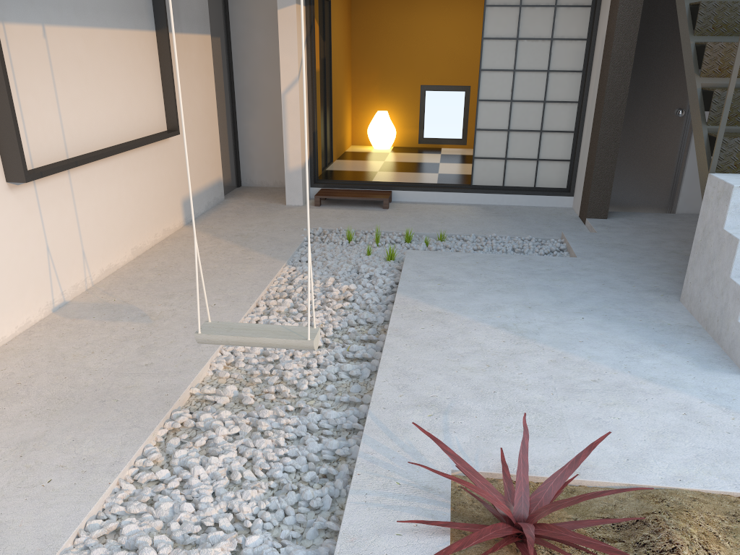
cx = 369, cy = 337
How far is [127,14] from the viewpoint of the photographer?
13.8 feet

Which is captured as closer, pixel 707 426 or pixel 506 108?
pixel 707 426

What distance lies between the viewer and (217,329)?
8.07ft

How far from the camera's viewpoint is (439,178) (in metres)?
6.68

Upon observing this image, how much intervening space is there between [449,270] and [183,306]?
169 centimetres

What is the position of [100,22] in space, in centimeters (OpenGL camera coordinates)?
(-164, 192, -388)

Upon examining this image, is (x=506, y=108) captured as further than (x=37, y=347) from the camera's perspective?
Yes

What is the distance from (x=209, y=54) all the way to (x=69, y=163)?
270 cm

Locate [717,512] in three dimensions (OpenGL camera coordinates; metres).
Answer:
(1.09, -0.55, -2.00)

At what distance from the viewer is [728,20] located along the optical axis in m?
3.74

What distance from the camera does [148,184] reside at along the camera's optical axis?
467 centimetres

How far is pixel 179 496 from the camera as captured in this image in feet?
7.20

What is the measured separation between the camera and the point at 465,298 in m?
3.70

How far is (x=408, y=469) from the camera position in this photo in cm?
220

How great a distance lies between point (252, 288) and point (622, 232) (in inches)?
118

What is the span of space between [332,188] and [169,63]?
6.73ft

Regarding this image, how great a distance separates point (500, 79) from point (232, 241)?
291 centimetres

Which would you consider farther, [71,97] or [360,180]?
[360,180]

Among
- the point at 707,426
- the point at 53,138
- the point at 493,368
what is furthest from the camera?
the point at 53,138

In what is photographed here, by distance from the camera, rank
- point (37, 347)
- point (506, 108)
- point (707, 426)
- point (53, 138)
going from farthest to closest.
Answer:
point (506, 108) → point (53, 138) → point (37, 347) → point (707, 426)

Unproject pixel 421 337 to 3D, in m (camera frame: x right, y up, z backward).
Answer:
(0.26, 0.00, -3.21)

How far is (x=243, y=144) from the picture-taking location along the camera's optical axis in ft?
22.0

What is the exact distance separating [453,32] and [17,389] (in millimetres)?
7236
